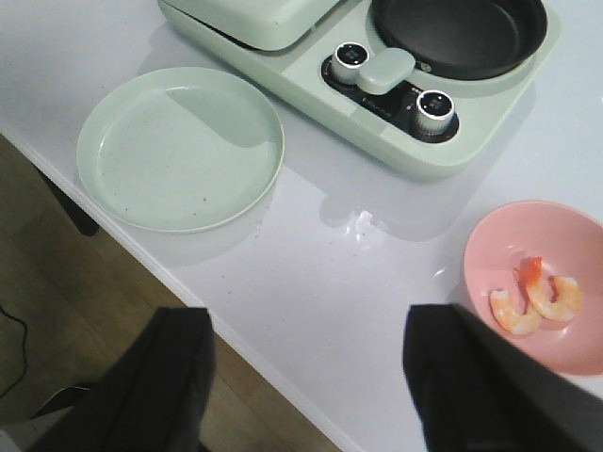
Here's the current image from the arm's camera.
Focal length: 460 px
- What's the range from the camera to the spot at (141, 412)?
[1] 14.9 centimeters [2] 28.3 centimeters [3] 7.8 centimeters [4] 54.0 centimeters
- 3
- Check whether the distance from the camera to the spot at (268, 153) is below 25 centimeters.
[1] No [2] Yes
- 1
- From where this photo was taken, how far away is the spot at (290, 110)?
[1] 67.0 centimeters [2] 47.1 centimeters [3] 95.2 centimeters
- 2
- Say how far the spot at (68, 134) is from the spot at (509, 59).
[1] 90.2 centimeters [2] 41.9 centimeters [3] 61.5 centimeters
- 2
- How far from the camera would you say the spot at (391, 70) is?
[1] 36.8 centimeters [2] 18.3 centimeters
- 1
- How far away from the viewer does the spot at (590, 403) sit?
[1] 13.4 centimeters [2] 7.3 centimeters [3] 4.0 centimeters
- 2
